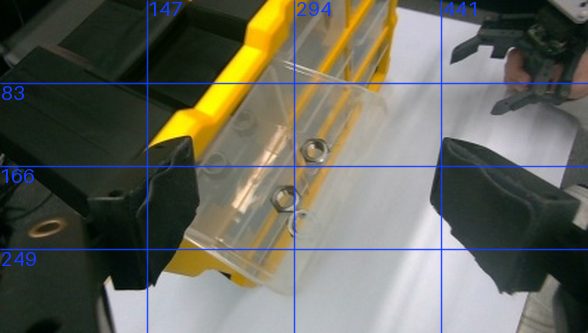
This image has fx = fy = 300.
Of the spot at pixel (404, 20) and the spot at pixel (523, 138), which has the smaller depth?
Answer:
Closer: the spot at pixel (523, 138)
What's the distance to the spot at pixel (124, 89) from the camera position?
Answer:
I'd estimate 171 mm.
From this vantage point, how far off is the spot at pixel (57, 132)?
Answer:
About 163 mm from the camera.
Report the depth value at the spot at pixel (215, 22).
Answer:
I'd estimate 186 mm.
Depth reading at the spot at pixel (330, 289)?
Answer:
The camera is 399 mm from the spot at pixel (330, 289).
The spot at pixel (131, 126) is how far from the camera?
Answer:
Looks like 157 mm.
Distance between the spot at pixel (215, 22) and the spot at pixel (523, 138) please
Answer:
Estimated: 473 mm.
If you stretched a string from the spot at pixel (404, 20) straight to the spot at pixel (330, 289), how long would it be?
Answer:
Around 504 mm.
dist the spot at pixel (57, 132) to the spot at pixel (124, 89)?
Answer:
~42 mm
